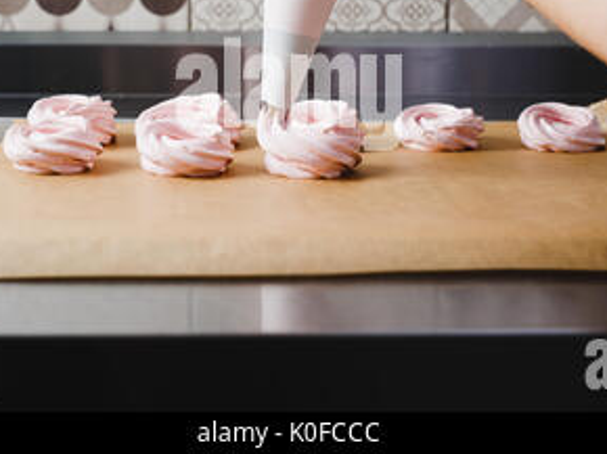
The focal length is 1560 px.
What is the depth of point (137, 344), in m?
0.682
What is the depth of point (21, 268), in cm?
75.5
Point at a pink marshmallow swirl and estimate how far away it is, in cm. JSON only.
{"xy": [312, 141], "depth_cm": 89.9}
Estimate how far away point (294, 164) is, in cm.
90.1
